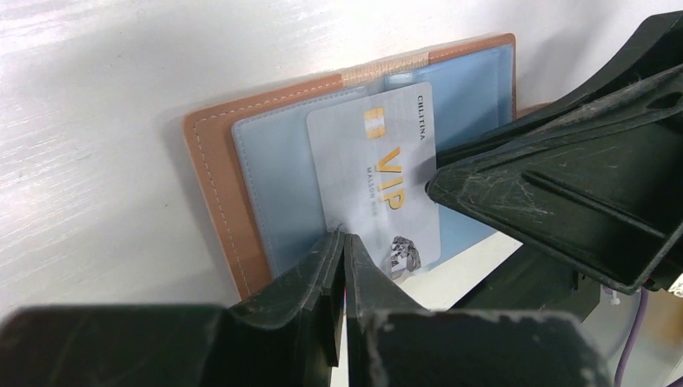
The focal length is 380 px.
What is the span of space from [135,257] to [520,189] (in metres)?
0.134

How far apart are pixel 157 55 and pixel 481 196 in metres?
0.118

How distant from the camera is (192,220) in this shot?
0.411 ft

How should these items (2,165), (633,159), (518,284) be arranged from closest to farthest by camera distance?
(2,165) → (633,159) → (518,284)

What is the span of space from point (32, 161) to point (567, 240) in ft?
0.564

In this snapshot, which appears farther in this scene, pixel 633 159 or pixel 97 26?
pixel 633 159

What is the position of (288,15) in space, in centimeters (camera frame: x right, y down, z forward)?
(-1.7, -5.8, 12.4)

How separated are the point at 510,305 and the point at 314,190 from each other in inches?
7.40

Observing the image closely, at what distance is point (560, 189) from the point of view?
0.439 ft

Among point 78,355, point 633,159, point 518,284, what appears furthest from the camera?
point 518,284

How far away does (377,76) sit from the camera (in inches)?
5.71

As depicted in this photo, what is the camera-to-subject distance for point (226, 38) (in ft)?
0.381

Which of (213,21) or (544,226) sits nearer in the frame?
(213,21)

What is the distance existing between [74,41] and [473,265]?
20.6cm

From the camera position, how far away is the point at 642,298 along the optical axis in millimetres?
418

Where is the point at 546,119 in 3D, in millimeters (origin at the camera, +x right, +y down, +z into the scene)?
(85, -31, 154)

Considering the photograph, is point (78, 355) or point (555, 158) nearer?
point (78, 355)

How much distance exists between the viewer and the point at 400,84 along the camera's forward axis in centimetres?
14.9

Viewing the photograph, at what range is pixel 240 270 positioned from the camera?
13.3cm

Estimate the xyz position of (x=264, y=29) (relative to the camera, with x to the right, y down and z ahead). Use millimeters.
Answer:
(-24, -52, 121)

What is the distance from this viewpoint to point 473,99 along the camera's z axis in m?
0.172

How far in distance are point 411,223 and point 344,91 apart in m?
0.065

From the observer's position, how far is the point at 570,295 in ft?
1.002
